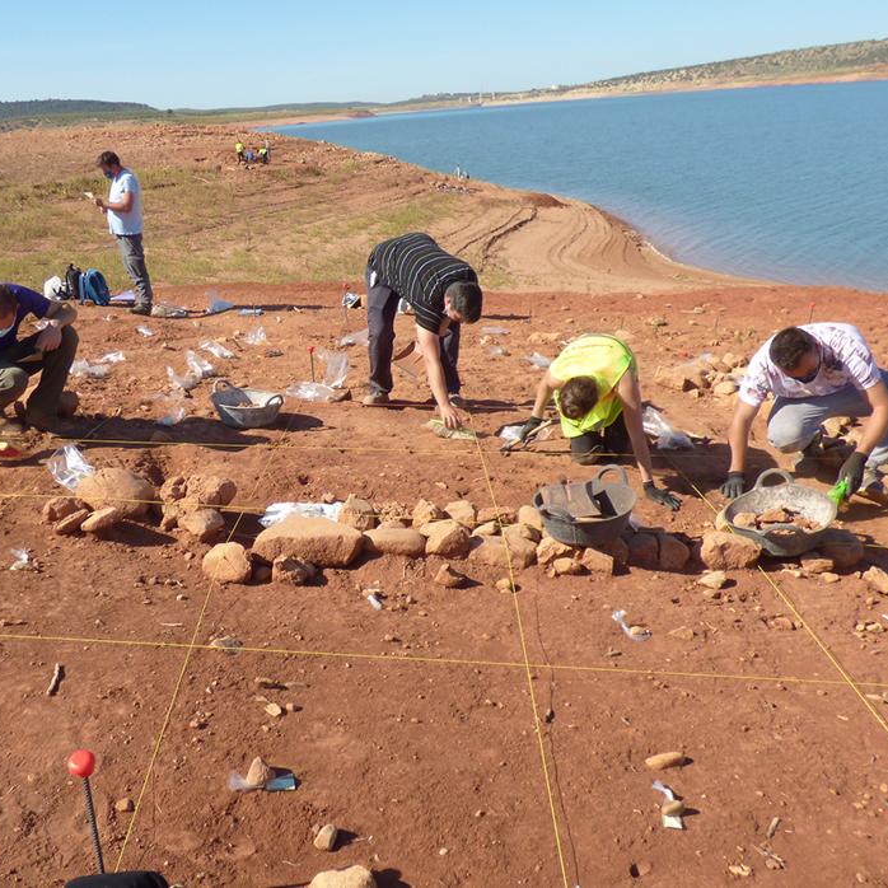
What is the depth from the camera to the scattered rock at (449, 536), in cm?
398.8
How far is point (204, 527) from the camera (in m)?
4.133
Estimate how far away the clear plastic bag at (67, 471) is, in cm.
476.2
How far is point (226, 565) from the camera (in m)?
3.803
